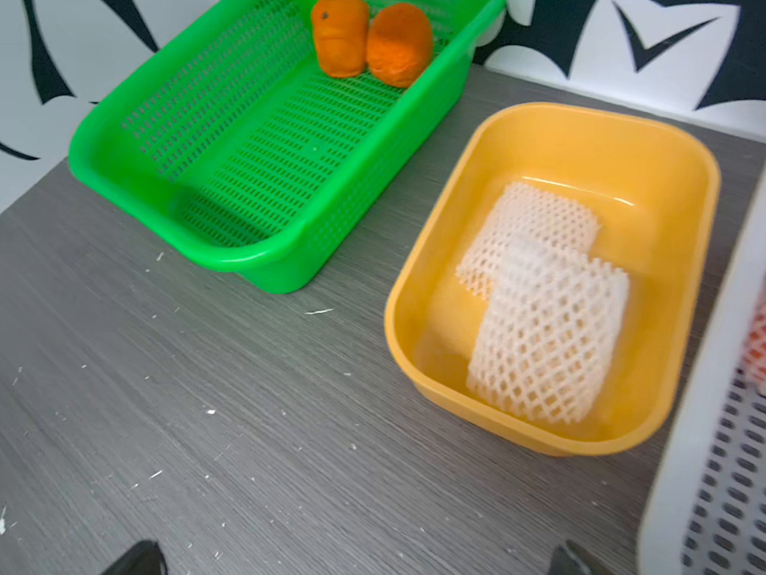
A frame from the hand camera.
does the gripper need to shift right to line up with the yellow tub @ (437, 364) yes
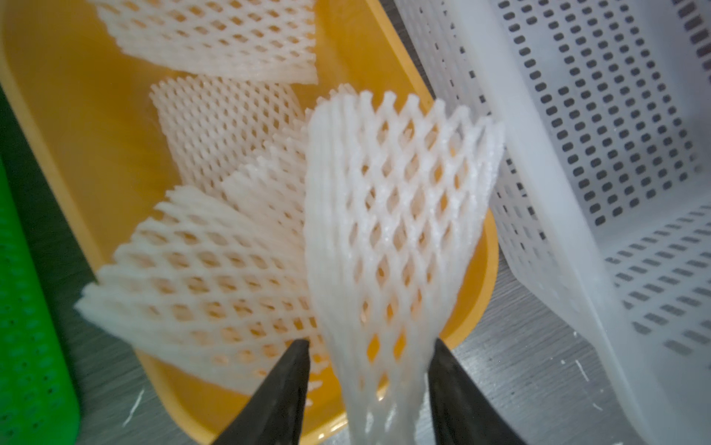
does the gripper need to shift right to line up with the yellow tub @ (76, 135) no
